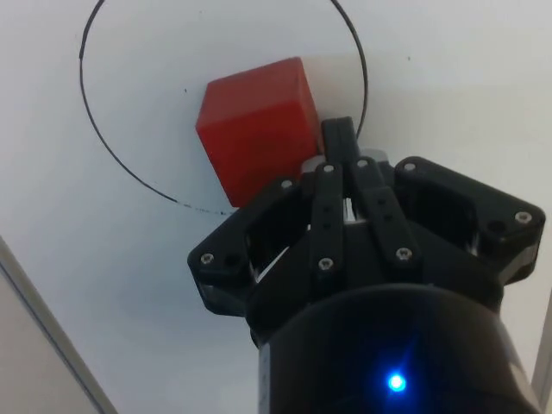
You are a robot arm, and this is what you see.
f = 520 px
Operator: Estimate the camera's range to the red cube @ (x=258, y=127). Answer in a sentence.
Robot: The red cube @ (x=258, y=127) sits 22.5cm from the camera.
